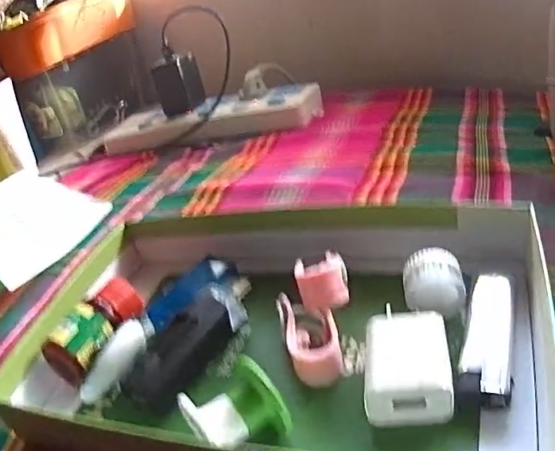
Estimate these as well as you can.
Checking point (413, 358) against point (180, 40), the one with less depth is point (413, 358).
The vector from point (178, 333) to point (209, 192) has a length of 18.8 cm.
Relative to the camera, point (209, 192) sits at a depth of 38.8 cm.
